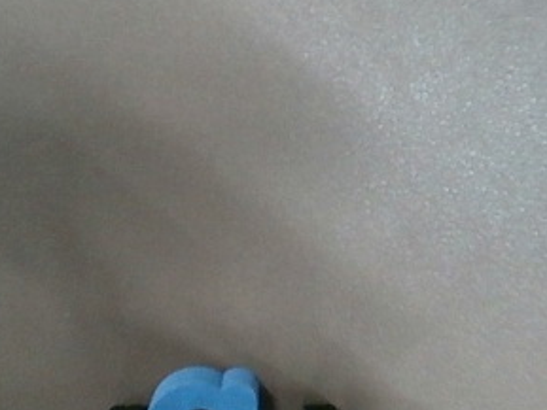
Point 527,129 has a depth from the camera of 0.15 meters.
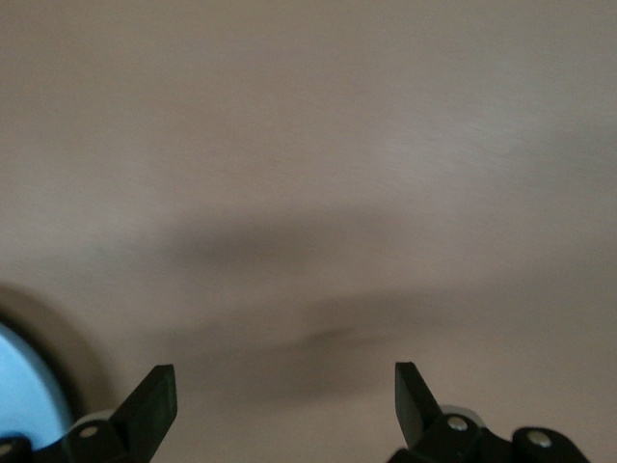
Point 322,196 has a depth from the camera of 0.21 meters.
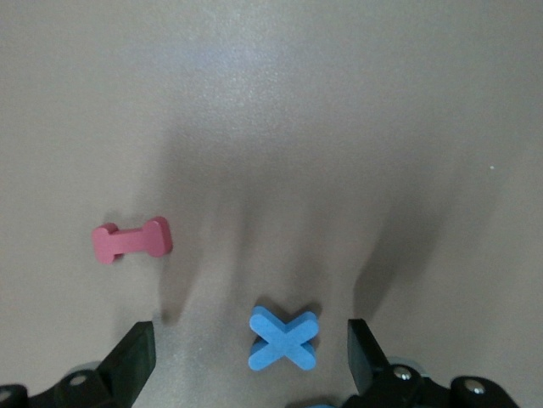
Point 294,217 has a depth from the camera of 0.15 meters.
